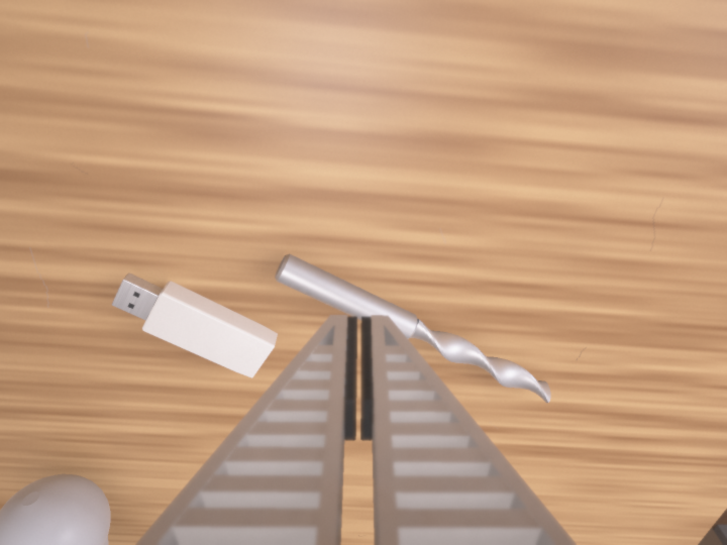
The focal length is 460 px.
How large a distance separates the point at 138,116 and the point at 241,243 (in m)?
0.046

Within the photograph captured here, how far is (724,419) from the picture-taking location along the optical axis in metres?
0.192

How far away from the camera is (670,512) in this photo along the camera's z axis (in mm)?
224

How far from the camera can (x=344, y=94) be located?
0.126m

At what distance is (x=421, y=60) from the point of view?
122mm

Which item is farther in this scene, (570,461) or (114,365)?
(570,461)

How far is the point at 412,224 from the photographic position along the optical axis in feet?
0.479

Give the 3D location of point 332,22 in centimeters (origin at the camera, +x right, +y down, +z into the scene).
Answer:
(-0.8, -6.4, 11.8)

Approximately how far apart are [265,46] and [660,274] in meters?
0.144

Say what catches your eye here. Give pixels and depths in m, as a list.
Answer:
- USB stick (197,324): 0.155 m

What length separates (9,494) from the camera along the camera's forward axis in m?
0.213

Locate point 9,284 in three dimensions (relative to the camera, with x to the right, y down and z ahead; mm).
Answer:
(-119, 4, 156)

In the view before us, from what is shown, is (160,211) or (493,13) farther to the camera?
(160,211)

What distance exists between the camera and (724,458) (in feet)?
0.671

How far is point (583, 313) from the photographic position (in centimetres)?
16.4

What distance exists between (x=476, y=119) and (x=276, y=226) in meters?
0.068

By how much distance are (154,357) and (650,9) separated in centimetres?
18.8

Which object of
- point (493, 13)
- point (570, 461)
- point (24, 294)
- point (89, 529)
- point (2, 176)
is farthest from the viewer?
point (570, 461)
